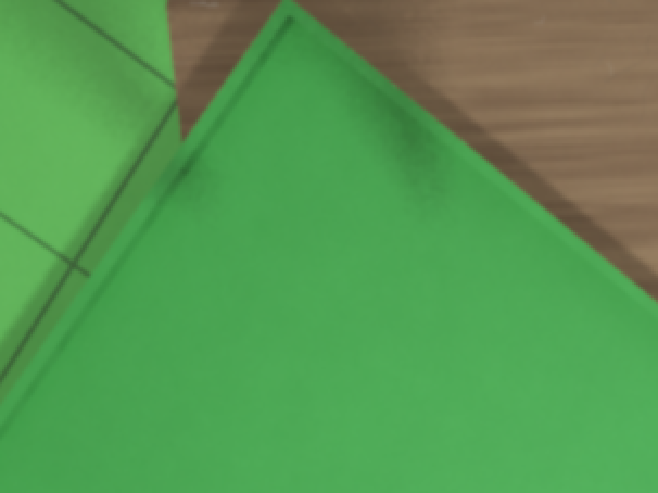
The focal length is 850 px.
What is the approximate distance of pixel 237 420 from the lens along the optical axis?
0.243 m

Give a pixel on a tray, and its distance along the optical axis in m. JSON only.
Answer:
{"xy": [418, 472], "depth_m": 0.235}

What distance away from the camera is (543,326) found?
0.224 meters

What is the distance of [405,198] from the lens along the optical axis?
0.229 meters

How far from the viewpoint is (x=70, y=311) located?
242 millimetres
